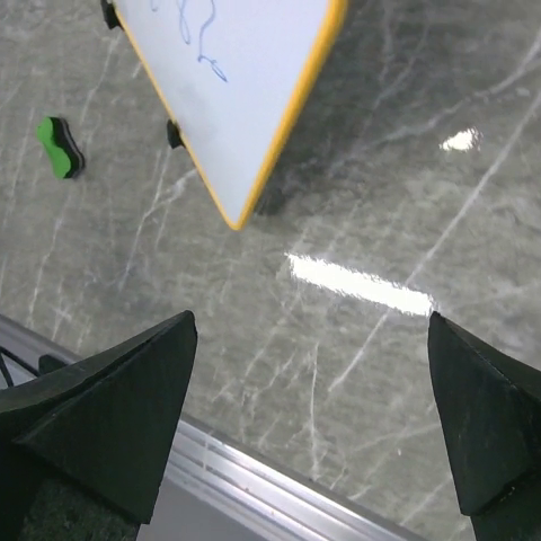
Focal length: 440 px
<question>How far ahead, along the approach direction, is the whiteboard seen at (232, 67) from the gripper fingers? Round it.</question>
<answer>19 cm</answer>
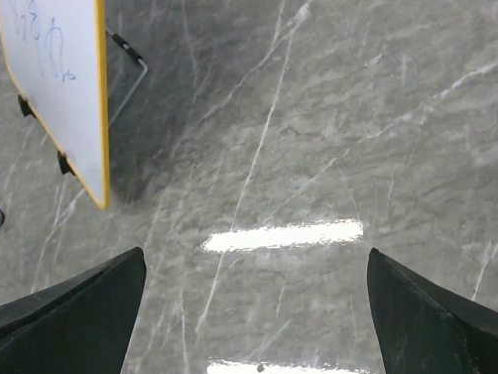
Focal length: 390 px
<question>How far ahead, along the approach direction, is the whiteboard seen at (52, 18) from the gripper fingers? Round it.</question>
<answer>31 cm</answer>
